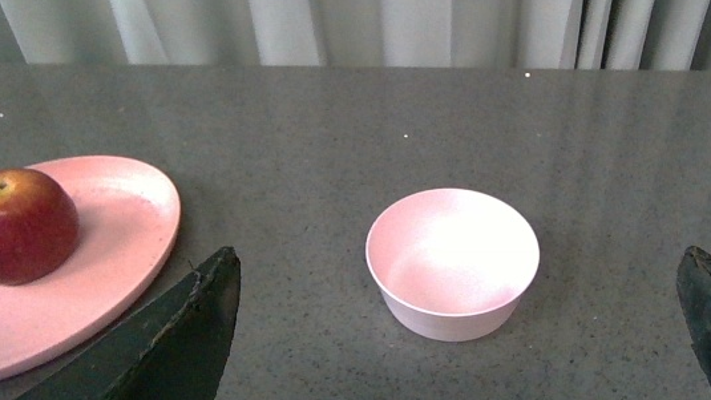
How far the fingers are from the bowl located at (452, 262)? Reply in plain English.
33.2 cm in a straight line.
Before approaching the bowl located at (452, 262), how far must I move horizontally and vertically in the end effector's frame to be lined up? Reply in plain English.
Move the gripper 2.1 cm to the right and 22.5 cm down.
